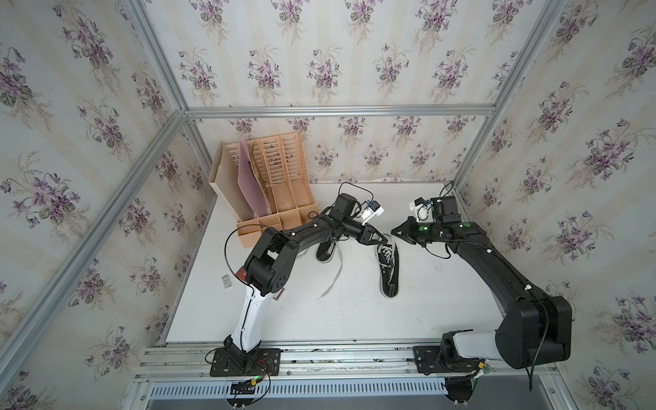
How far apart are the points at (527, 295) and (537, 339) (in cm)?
7.0
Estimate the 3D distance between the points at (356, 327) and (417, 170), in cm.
79.0
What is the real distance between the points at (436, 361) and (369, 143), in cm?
84.8
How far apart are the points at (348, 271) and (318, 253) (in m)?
0.132
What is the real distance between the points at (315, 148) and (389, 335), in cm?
79.4
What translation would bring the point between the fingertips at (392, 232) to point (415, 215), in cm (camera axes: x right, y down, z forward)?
4.8, -5.8, -8.5
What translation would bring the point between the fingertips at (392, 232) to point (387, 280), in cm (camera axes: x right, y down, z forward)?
-0.4, 17.7, 4.8
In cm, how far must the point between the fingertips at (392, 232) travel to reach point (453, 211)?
22.7
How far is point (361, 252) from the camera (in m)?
0.986
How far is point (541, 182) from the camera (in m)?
0.808
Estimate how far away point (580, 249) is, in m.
0.684
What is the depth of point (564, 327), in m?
0.417
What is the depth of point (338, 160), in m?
1.177
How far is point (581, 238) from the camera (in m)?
0.682
